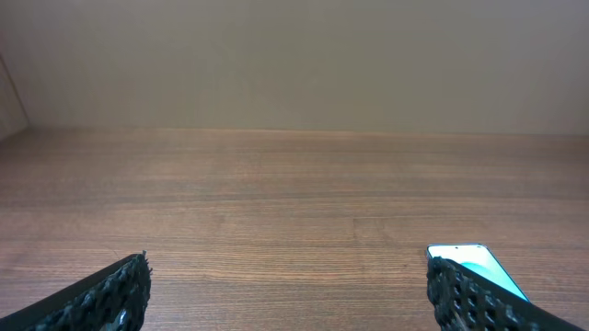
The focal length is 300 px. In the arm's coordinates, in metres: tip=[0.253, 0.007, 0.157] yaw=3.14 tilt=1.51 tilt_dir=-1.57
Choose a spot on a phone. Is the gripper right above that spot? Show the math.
Phone: pixel (473, 256)
Spot straight below the gripper: below the picture
Offset right in the picture: about 0.199 m
Offset up in the picture: about 0.168 m
Picture right, in the arm's axes = (cos(yaw), sin(yaw)) = (cos(3.14), sin(3.14)) = (-1.000, 0.002)
Picture up, in the arm's axes = (-sin(yaw), cos(yaw)) = (-0.002, -1.000)
Move = offset right * picture right + offset up * picture up = 0.199 * (-1.000, 0.002) + 0.168 * (-0.002, -1.000) = (-0.199, -0.168) m
New position = tip + move = (0.253, 0.007) + (-0.199, -0.168) = (0.054, -0.161) m
Length of the move = sqrt((-0.199)^2 + (-0.168)^2) = 0.260 m
Lined up (within 0.02 m)? 0.260 >= 0.02, so no
